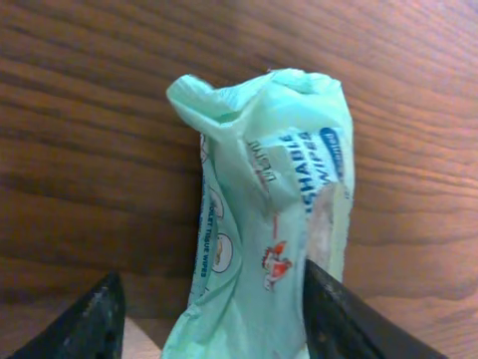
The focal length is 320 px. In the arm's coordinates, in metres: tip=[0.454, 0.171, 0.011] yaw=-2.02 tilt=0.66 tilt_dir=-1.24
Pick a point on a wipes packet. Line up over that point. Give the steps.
Wipes packet: at (270, 179)
Going straight down, the gripper lands at: (200, 296)
Error right in the picture: about 0.010 m
Error up in the picture: about 0.034 m
Picture right, in the arm's axes = (cos(yaw), sin(yaw)) = (cos(-2.02), sin(-2.02)) = (-0.434, -0.901)
Picture up, in the arm's axes = (-sin(yaw), cos(yaw)) = (0.901, -0.434)
Move = error right * picture right + error up * picture up = 0.010 * (-0.434, -0.901) + 0.034 * (0.901, -0.434) = (0.026, -0.024) m
Target = tip + move = (0.454, 0.171) + (0.026, -0.024) = (0.480, 0.147) m
Distance to move = sqrt(0.026^2 + (-0.024)^2) = 0.035 m
Lined up before moving (within 0.02 m)? 0.035 >= 0.02, so no
